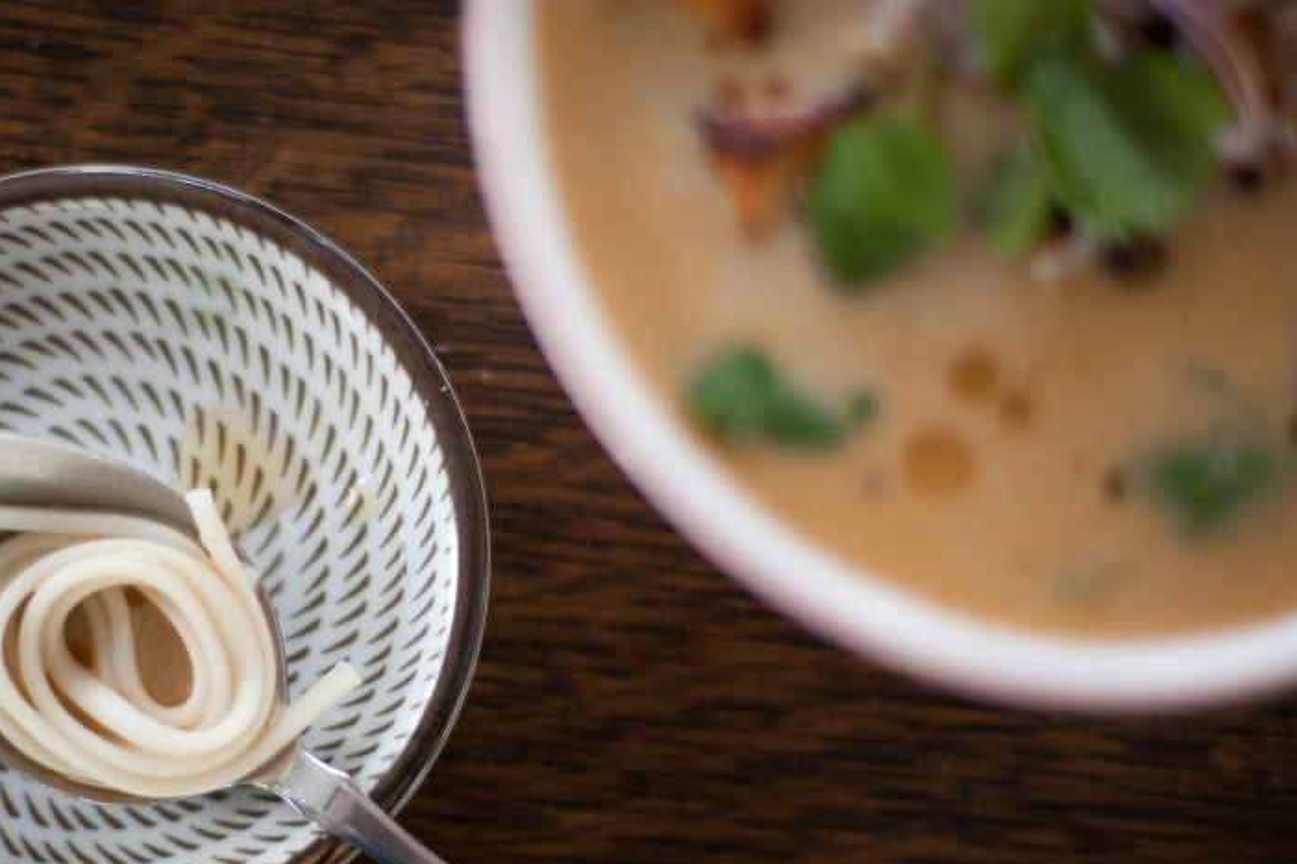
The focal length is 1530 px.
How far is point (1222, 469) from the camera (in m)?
0.205
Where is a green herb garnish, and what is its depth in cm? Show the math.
Location: (1125, 139)
Opposite edges: (1022, 100), (1212, 171)
Span in pixels = sqrt((1212 - 1022)^2 + (171 - 100)^2) = 203 px
Real span: about 2.5 cm
Distance from the camera = focal length * real span / span in pixels = 1530 * 2.5 / 203 = 18.8 cm
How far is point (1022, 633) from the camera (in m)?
0.211
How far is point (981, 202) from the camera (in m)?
0.198
